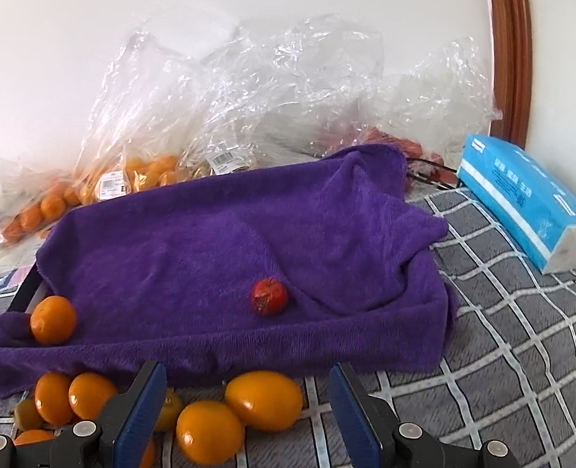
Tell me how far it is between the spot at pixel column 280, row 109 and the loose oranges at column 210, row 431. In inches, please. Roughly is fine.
12 inches
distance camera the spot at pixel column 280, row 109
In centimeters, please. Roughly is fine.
32 centimeters
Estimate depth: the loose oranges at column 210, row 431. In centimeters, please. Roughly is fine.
12 centimeters
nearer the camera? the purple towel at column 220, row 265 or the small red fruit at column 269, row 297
the small red fruit
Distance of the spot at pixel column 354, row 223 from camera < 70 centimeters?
yes
